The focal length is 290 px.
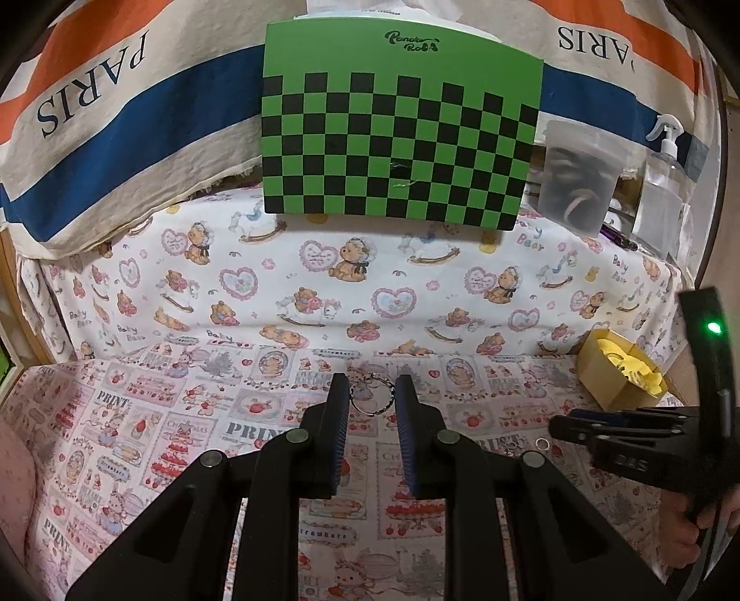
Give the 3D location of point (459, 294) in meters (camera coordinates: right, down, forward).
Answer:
(0.077, -0.012, 0.229)

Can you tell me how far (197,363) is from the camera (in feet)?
0.772

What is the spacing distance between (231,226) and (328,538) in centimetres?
22.5

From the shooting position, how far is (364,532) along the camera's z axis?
13.1 centimetres

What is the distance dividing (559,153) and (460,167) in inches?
5.72

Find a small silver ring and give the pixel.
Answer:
(542, 444)

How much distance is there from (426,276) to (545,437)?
0.567 feet

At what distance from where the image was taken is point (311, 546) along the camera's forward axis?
0.119 m

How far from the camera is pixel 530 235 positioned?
20.0 cm

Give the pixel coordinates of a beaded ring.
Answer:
(372,393)

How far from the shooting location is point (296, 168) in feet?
0.500

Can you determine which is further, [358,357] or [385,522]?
[358,357]

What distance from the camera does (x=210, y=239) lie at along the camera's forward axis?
199mm

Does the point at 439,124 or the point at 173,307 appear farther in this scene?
the point at 173,307

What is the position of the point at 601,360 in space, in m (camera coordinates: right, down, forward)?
(0.228, 0.051, 0.205)

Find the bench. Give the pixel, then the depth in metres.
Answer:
(184, 416), 0.183 metres

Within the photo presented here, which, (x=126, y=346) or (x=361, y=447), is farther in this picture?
(x=126, y=346)

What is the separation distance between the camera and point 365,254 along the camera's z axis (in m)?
0.210

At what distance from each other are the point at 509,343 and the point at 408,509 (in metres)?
0.193

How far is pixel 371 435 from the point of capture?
0.632ft
